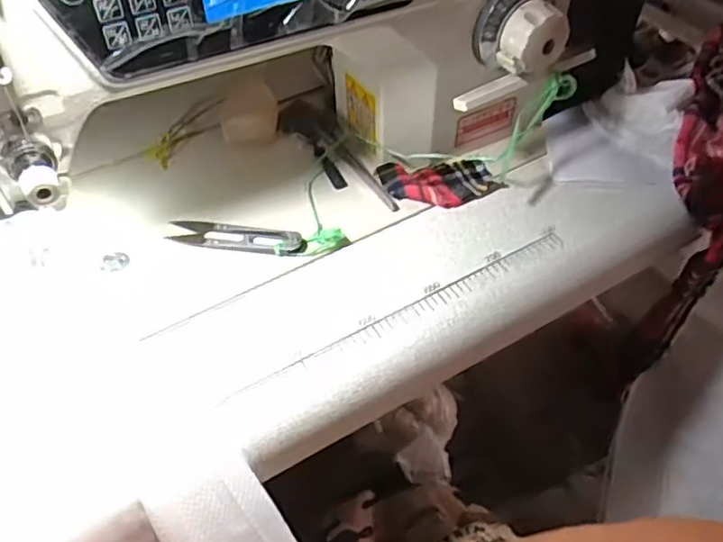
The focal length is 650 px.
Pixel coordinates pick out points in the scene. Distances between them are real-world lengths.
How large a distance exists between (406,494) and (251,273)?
243 mm

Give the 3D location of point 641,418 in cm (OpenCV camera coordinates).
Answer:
(25.3, 13.3, 58.4)

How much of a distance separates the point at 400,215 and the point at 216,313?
0.147 meters

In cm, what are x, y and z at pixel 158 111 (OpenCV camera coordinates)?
(-17.2, -13.5, 54.7)

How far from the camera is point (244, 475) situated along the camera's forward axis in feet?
1.181

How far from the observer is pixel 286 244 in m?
0.442

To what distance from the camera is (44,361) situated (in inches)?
15.79

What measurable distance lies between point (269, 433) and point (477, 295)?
0.158 metres

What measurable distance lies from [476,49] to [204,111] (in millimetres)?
239

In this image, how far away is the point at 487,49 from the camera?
1.400 feet

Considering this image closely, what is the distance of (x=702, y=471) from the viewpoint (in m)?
0.562

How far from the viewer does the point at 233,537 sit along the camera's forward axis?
355 mm

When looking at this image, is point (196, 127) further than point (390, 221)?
Yes

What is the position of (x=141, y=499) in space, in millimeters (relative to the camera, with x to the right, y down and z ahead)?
(-117, 122, 346)

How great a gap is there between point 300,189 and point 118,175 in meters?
0.144

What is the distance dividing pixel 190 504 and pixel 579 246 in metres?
0.295

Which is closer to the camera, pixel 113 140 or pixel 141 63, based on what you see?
pixel 141 63

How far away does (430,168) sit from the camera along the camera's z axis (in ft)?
1.623

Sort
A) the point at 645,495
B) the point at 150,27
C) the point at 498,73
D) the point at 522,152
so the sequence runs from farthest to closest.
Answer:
the point at 645,495 → the point at 522,152 → the point at 498,73 → the point at 150,27

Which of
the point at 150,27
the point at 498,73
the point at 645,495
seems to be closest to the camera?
the point at 150,27

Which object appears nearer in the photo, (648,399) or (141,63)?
(141,63)

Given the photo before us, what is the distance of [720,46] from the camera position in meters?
0.530

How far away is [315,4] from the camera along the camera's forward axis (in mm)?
353
